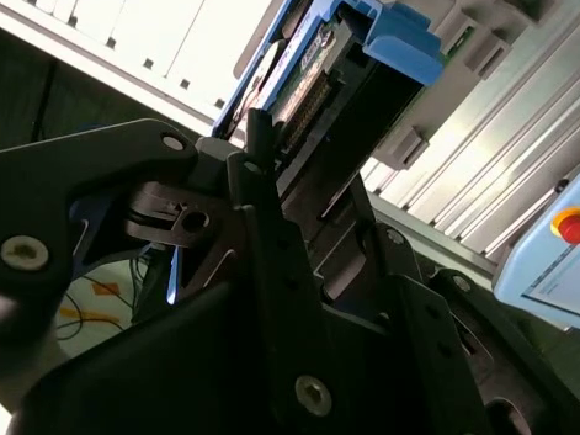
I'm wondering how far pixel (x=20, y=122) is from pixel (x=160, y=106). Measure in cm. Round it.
109
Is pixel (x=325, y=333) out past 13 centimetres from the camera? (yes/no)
no
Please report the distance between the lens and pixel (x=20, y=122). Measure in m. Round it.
1.35
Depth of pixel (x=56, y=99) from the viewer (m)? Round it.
1.31
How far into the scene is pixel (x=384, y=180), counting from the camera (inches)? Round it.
21
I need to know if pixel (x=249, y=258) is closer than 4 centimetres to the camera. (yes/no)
no
